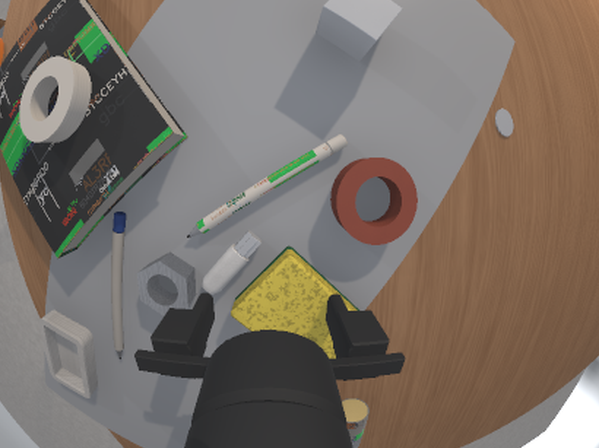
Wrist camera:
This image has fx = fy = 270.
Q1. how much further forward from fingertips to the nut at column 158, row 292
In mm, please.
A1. around 20 mm

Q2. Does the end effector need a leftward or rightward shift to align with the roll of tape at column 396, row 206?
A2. right

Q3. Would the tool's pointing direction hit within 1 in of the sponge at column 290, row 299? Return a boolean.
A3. true

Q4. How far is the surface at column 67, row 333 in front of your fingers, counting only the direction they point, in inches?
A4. around 0.5 in

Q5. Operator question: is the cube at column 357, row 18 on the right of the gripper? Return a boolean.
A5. true

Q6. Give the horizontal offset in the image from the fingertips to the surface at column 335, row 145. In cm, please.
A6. 4.1 cm right

